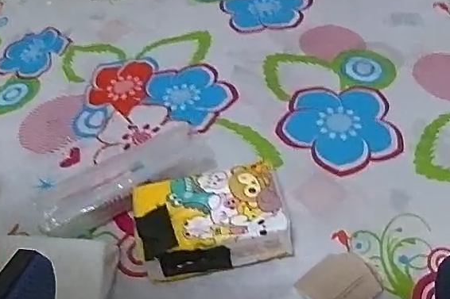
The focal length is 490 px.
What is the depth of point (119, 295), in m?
0.231
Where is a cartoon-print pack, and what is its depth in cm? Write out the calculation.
Pixel: (217, 220)
Edge pixels: (137, 237), (282, 208)
Span in the image = √((282 − 137)² + (237 − 208)²) = 148 px
Real span ≈ 7.2 cm
Distance = focal length × real span / span in the image = 490 × 7.2 / 148 = 23.8 cm
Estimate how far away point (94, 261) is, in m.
0.226
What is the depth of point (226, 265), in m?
0.232
